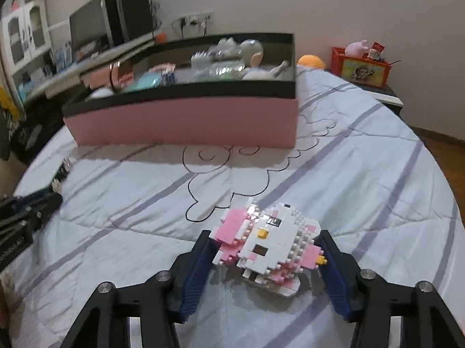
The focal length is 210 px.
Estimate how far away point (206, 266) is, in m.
0.10
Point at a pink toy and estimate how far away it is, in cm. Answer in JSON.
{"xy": [270, 244], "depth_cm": 9.3}
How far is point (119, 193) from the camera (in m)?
0.14
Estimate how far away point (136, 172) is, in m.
0.16
